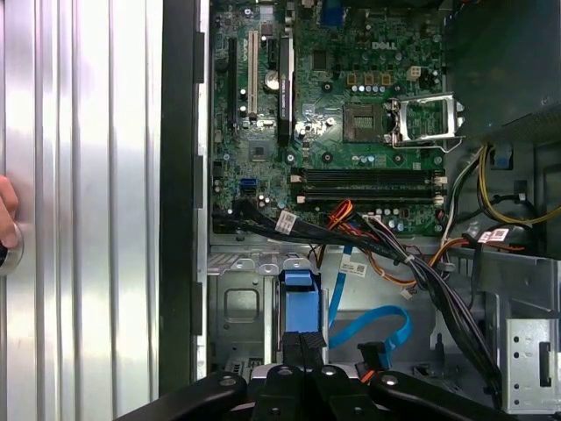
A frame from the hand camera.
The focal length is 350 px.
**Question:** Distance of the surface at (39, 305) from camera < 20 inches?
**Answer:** yep

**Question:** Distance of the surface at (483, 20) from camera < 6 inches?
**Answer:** nope

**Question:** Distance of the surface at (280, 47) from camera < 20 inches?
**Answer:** yep

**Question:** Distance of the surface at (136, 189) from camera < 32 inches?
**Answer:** yep

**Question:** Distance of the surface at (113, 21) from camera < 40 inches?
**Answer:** yep

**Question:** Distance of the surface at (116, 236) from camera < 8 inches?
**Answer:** nope

